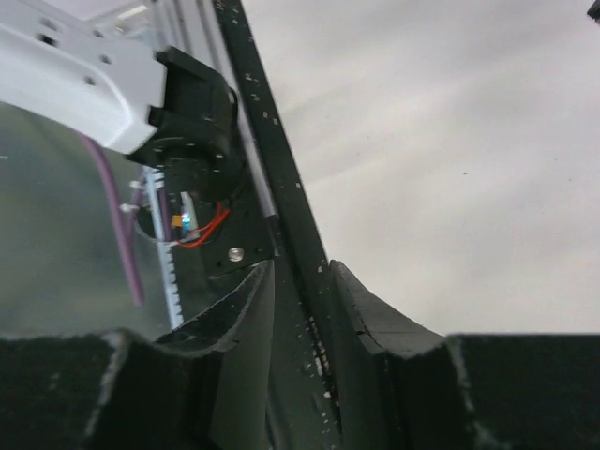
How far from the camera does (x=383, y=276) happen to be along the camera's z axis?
13.37 inches

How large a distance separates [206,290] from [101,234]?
15.1 centimetres

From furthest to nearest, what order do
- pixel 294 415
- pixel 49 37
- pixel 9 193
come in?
pixel 9 193, pixel 294 415, pixel 49 37

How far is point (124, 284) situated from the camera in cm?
38.7

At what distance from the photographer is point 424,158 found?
14.37 inches

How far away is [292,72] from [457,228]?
0.254 metres

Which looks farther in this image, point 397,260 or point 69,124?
point 397,260

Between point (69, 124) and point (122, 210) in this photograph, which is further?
point (122, 210)

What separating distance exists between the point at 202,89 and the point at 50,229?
0.953ft

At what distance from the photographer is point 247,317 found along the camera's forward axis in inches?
3.61

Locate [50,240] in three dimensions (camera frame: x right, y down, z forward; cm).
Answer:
(-29.6, 1.5, 42.3)

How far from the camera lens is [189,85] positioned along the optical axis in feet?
0.878

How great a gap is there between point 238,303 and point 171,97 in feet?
0.669

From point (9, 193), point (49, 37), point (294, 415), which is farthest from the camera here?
point (9, 193)

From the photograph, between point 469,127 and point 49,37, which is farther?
point 469,127

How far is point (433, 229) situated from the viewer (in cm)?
34.3

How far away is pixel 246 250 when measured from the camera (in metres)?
0.365

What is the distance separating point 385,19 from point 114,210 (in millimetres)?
383

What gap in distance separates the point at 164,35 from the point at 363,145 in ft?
1.036

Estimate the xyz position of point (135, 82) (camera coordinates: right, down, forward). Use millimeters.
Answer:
(-109, -94, 236)

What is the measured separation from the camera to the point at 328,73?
0.416 meters

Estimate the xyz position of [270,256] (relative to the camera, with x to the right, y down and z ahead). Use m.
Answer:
(-0.033, 0.028, 0.359)

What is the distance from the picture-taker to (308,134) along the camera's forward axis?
0.398 meters
